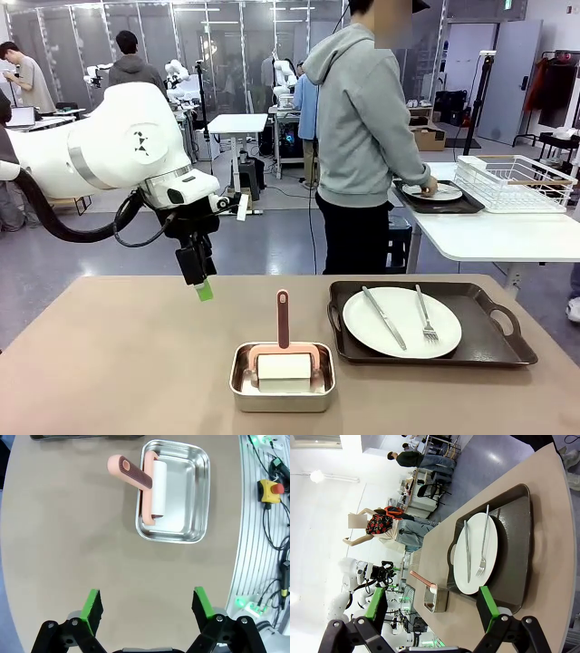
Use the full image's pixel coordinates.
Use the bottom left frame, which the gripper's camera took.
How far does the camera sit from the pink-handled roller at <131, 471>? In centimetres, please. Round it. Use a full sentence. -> The range from the camera to the pink-handled roller at <131, 471> is 19 cm.
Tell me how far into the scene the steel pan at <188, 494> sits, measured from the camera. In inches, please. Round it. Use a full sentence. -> The steel pan at <188, 494> sits 13 in from the camera.
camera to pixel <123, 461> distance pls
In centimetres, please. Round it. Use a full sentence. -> Looking through the camera, pixel <123, 461> is about 16 cm away.
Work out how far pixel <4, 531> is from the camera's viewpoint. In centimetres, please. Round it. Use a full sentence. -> From where the picture was taken, pixel <4, 531> is about 30 cm away.
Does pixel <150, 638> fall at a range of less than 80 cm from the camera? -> Yes
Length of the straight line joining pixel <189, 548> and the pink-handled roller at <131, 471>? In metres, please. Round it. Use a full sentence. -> The 3D distance between pixel <189, 548> and the pink-handled roller at <131, 471> comes to 0.22 m.
